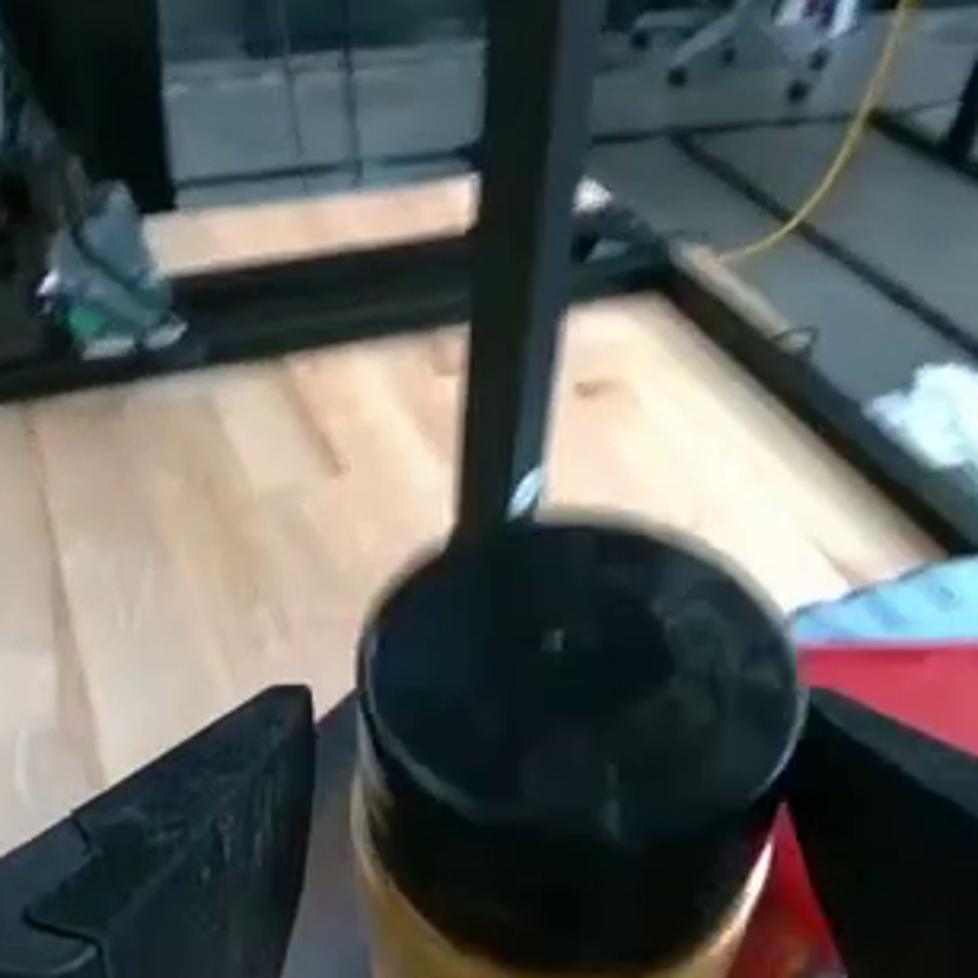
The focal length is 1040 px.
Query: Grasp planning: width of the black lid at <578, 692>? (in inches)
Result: Approximately 1.5 in.
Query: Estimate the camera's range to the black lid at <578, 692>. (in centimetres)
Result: Close to 9.5 cm.
